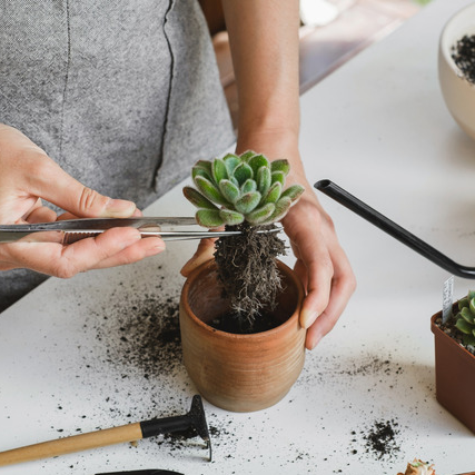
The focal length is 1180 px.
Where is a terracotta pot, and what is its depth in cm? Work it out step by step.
Pixel: (240, 353)
Edge pixels: (187, 278), (283, 397)
Size in the image = √((283 − 187)² + (397 − 278)²) = 153 px
Real size ≈ 11.6 cm
Distance = focal length × real size / size in the image = 1180 × 11.6 / 153 = 89.5 cm
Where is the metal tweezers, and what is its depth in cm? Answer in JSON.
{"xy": [90, 230], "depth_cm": 86.7}
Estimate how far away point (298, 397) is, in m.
0.942
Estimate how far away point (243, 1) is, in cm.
108.2
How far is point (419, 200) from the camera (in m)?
1.116
